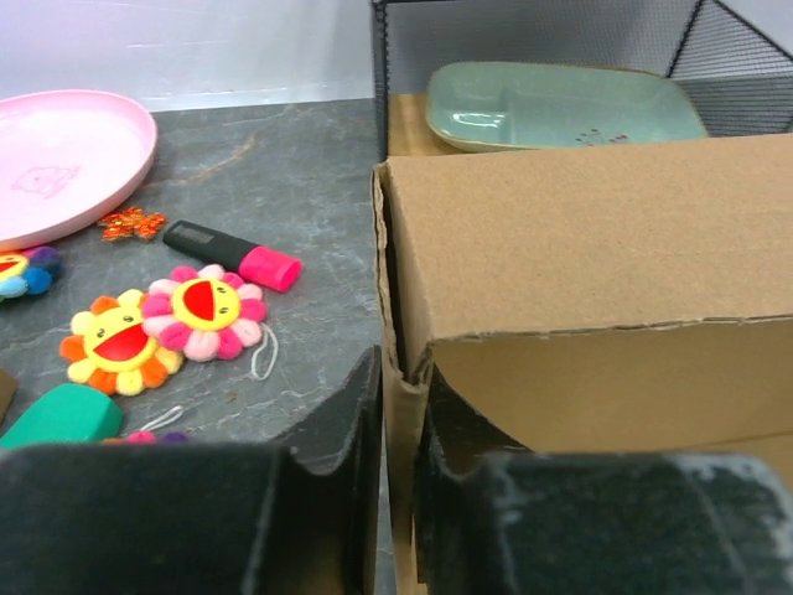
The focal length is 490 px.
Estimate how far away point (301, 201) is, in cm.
38.4
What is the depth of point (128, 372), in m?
0.272
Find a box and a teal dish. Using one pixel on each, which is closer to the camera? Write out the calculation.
Box: at (599, 291), depth ≈ 9.4 cm
Teal dish: at (486, 105), depth ≈ 42.0 cm
Comparison: 9.4 < 42.0
Closer to the camera: box
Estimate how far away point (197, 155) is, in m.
0.423
